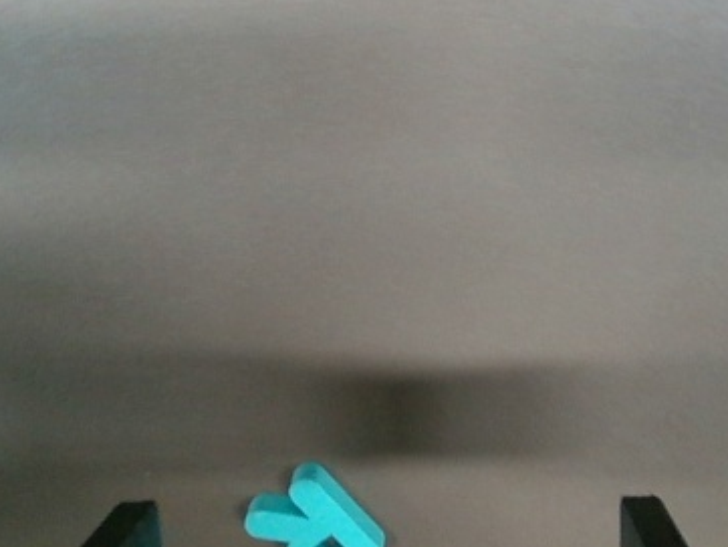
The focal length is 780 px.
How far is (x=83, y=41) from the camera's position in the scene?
19.0cm

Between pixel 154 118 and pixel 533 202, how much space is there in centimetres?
9.6

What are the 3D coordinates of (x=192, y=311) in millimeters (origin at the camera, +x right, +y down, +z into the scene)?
(-44, 10, 210)

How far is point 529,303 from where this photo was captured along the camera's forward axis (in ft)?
0.66

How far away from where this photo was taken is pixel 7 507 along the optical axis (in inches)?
9.29

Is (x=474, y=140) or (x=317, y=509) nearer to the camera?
(x=474, y=140)

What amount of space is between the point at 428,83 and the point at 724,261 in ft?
0.29

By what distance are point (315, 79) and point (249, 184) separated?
31 millimetres

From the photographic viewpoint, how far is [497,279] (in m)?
0.20

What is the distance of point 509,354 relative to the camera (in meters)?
0.20

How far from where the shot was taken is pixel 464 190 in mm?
193

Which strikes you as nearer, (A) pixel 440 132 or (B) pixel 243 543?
(A) pixel 440 132

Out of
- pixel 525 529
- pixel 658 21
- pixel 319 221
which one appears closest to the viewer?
pixel 658 21

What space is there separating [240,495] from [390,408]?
51 millimetres

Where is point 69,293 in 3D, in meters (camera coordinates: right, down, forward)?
(-0.076, 0.005, 0.212)

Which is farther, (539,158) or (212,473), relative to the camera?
(212,473)

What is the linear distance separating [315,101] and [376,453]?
9.7 centimetres

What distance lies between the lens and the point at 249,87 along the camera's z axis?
0.623ft

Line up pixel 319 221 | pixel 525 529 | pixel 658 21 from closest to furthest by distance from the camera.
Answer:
pixel 658 21
pixel 319 221
pixel 525 529

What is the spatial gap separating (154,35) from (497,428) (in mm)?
134

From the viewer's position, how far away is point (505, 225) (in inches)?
7.65

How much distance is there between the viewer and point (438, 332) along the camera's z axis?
206 millimetres

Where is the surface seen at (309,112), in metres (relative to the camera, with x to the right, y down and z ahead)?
(-0.013, -0.039, 0.190)
